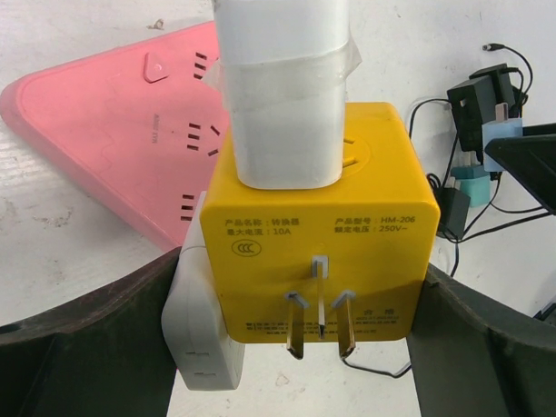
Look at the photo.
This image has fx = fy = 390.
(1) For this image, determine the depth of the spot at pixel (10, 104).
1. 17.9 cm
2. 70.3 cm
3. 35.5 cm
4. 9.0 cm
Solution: 1
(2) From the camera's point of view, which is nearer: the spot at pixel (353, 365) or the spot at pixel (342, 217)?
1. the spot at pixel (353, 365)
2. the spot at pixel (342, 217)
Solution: 2
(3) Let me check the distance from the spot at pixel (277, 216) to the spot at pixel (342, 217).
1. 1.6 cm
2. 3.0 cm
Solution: 1
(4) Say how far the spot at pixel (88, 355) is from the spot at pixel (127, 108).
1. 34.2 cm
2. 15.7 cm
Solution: 2
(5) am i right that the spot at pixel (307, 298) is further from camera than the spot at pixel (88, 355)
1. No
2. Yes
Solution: 2
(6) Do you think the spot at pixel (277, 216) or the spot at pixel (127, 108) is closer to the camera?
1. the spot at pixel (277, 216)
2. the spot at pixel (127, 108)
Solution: 1
